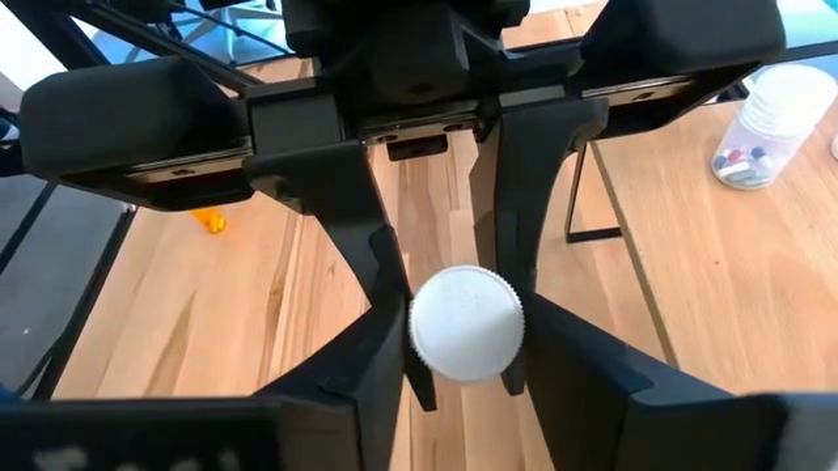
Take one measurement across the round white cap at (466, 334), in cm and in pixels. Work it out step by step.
Real span ≈ 2.5 cm
Edges: (466, 266), (466, 381)
Apparent span = 381 − 266 = 115 px
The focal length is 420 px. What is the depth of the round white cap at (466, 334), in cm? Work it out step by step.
Depth = focal length × real span / apparent span = 420 × 2.5 / 115 = 9.1 cm
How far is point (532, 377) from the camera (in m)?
0.09
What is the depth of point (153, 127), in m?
0.09
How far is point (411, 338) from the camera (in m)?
0.10
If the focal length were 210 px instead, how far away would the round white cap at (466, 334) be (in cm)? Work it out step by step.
Depth = focal length × real span / apparent span = 210 × 2.5 / 115 = 4.6 cm
